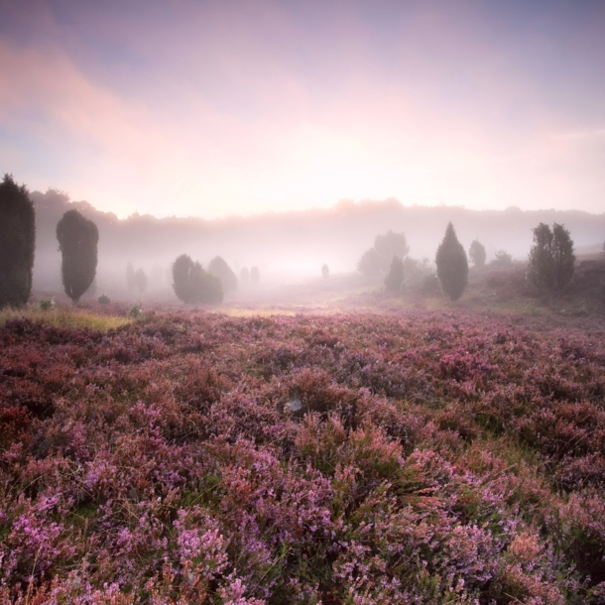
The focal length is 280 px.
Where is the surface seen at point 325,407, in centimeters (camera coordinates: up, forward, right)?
(-157, 423, 35)

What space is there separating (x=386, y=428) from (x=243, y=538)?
222 cm

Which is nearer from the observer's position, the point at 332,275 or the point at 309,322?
the point at 309,322

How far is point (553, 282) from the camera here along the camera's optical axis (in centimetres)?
1952

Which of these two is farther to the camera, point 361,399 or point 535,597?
point 361,399

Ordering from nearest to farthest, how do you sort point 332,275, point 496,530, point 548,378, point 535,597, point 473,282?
point 535,597, point 496,530, point 548,378, point 473,282, point 332,275

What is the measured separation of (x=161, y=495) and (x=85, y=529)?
0.53 metres

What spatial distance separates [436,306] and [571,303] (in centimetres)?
834

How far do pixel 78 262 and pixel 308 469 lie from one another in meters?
25.1

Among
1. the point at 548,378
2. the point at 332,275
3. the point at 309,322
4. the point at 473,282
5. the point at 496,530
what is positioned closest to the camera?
the point at 496,530

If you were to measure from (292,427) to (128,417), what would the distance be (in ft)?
6.45

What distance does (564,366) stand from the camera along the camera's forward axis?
6.69 meters

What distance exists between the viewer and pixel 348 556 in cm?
187

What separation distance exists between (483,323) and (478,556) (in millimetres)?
13651

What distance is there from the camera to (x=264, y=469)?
8.36ft

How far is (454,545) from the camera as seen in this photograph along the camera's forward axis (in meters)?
1.96

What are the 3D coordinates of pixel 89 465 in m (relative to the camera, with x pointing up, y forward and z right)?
(-1.44, 2.48, -1.88)

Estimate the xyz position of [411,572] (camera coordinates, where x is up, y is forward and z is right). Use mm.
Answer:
(-1770, 1841, 711)

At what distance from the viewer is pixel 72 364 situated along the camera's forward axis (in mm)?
5008

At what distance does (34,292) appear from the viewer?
32.2 metres

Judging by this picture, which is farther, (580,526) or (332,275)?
(332,275)

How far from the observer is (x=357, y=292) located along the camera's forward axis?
1720 inches

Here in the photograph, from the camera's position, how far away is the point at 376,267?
2195 inches
